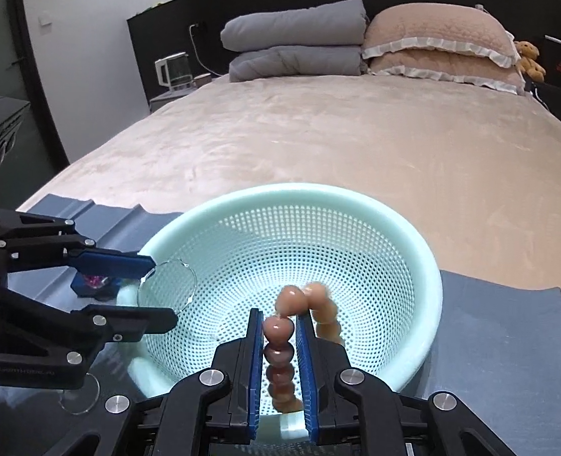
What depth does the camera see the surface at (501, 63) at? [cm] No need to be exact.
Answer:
80 centimeters from the camera.
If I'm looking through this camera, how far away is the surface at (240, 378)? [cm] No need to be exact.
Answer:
The camera is 8 centimeters from the surface at (240, 378).
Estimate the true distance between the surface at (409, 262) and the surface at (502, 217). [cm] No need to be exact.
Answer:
roughly 22 centimeters
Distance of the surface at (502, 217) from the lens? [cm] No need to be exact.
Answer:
About 30 centimeters from the camera.
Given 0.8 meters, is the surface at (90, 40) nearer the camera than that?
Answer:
no
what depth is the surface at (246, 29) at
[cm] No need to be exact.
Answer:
112 centimeters from the camera.
